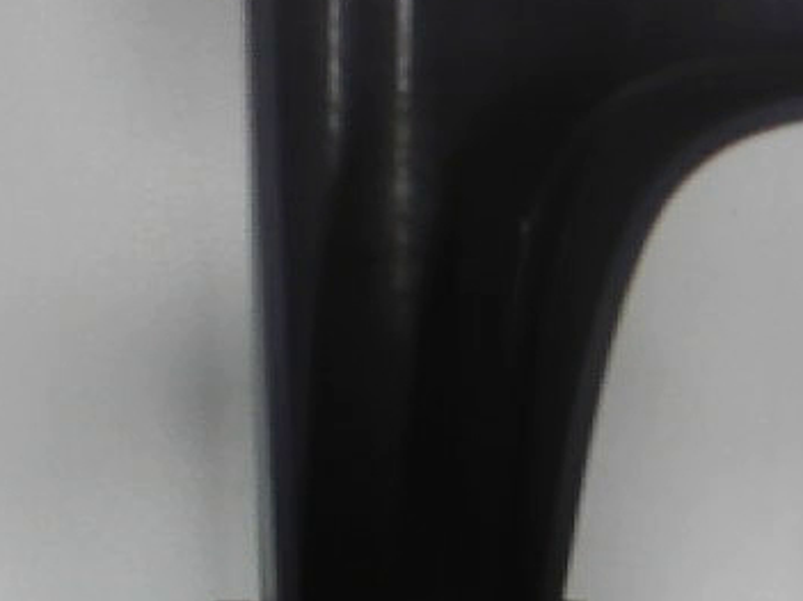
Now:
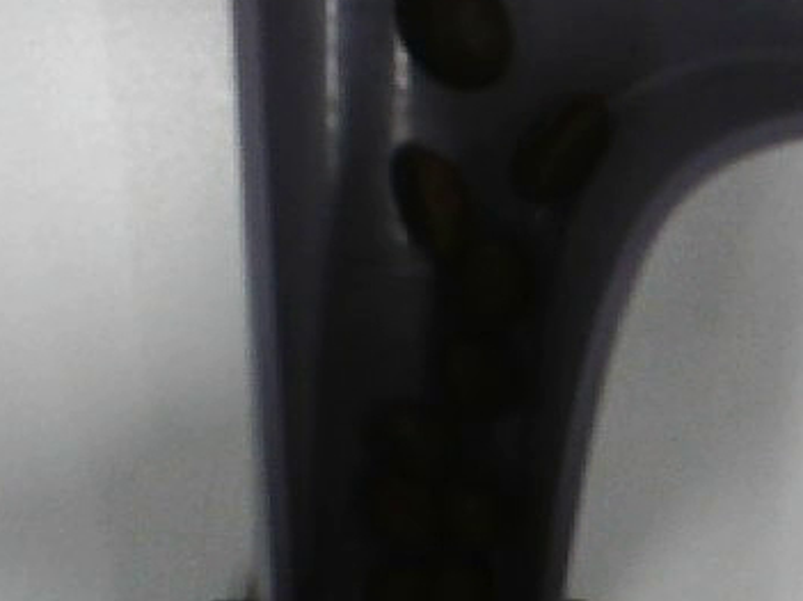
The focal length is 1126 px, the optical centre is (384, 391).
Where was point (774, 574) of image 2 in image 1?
[633, 473]
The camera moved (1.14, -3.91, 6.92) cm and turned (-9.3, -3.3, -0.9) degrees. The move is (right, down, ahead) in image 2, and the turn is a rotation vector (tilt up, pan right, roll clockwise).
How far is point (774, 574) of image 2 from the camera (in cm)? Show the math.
In image 1: (633, 473)
Lens distortion: small
Without the rotation = (633, 473) rotated by (9.3, 3.3, 0.9) degrees = (703, 294)
Disparity in y = 294 - 574 = -280 px
Pixels from centre = 294 - 391 = -97 px
Depth = (focal length * move down - pixels from centre * move ahead) / disparity = (1126 * (-3.91) - (-97) * 6.92) / (-280) = (-4402.66 - (-671.24)) / (-280) = -3731.42 / (-280) = 13.3 cm
